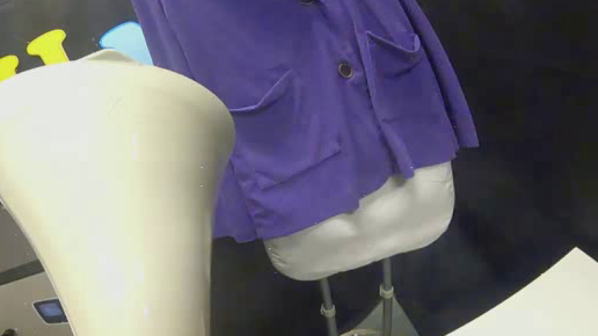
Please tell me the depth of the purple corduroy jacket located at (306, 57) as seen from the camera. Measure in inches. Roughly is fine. It's 18 in away.
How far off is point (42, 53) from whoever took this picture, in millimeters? Maybe 770 mm.
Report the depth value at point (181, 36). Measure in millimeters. About 431 mm from the camera.
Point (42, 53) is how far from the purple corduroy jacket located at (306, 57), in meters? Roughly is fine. Straight line: 0.74 m.
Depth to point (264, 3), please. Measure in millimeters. Roughly 433 mm.
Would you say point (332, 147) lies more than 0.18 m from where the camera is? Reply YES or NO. YES
